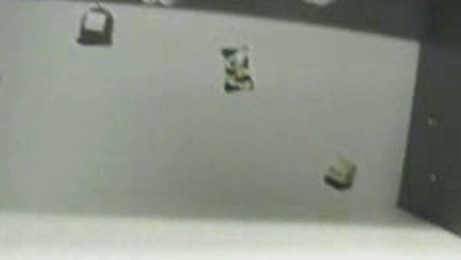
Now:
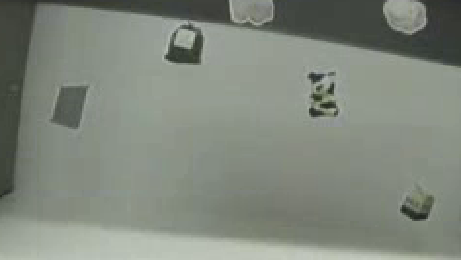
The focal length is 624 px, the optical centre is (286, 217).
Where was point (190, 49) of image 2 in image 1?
[100, 32]
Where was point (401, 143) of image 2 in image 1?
[319, 113]
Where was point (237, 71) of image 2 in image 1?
[149, 50]
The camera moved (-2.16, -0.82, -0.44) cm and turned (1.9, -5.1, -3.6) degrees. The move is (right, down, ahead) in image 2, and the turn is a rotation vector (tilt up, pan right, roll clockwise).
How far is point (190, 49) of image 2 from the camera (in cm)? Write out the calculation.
In image 1: (100, 32)
Lens distortion: too large to triangulate
Depth by eye ≈ 57.3 cm
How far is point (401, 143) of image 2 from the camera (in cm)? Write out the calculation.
In image 1: (319, 113)
Lens distortion: too large to triangulate
Depth by eye ≈ 63.7 cm
